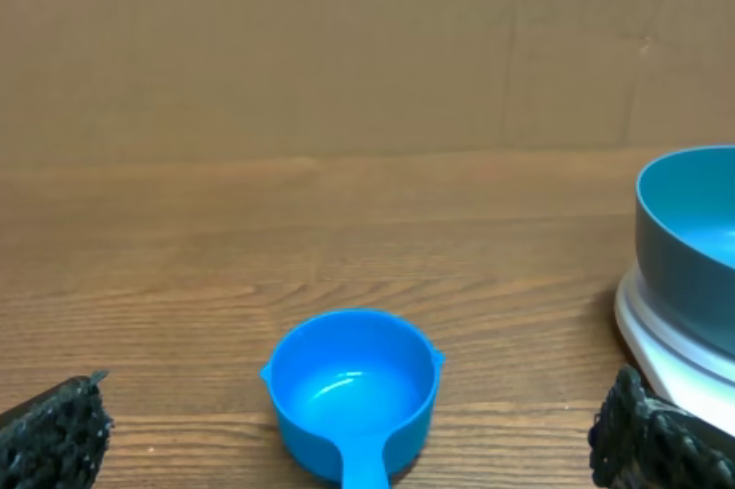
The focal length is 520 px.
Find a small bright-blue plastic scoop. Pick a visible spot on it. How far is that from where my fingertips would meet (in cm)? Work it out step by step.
Where the fingertips would meet: pixel (356, 407), depth ≈ 9.5 cm
Small bright-blue plastic scoop: pixel (350, 373), depth ≈ 30.5 cm
Ahead = object depth - fingertip depth = 30.5 - 9.5 = 21.0 cm
Right of the fingertips ≈ -0.5 cm
Down from the fingertips ≈ 5.4 cm
Total distance = √(ahead² + right² + down²) = √(21.0² + (-0.5)² + 5.4²) = 21.7 cm
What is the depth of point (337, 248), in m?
0.443
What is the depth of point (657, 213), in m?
0.333
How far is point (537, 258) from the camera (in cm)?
42.0
